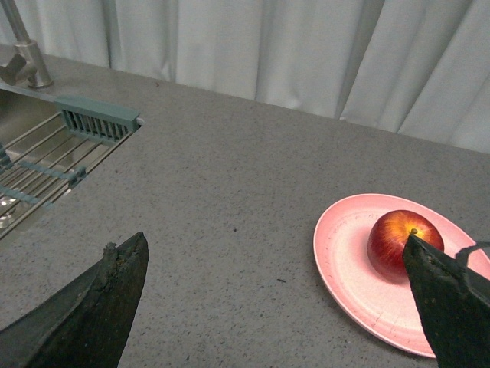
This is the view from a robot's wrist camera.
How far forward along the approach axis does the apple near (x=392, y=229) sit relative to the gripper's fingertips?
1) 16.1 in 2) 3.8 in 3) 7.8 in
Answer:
3)
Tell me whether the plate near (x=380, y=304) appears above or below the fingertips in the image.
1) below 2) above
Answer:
1)
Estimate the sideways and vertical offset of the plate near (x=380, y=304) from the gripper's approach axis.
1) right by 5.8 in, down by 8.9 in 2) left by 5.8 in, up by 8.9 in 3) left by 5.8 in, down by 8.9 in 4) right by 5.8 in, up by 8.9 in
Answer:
1)
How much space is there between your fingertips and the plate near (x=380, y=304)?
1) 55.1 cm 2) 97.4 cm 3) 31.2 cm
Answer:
3)
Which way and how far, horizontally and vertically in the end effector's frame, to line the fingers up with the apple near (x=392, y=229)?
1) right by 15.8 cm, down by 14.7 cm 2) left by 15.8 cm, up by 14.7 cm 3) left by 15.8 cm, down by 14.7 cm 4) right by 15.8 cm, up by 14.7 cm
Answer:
1)
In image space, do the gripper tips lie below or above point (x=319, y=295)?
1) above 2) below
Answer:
1)
